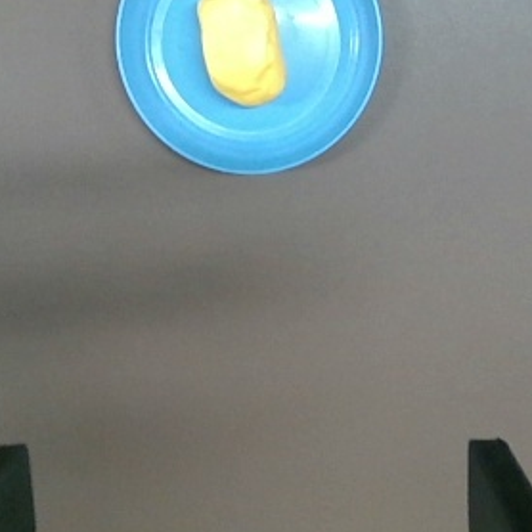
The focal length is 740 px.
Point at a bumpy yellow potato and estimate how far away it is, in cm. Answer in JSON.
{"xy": [242, 46], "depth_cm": 51.9}
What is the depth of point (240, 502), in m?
0.630
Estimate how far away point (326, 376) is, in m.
0.610
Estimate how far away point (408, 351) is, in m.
0.605
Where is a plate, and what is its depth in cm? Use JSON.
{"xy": [330, 29], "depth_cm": 56.2}
